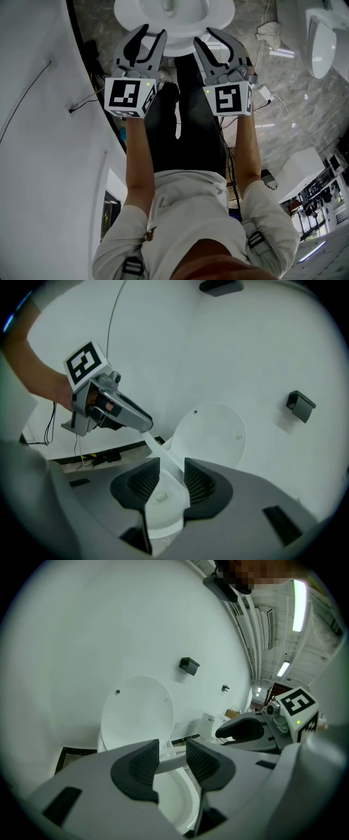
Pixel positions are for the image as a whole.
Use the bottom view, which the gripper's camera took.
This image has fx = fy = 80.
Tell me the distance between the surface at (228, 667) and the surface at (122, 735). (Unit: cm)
186.9 cm
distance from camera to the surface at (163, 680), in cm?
73.4 cm
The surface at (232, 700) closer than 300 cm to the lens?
yes
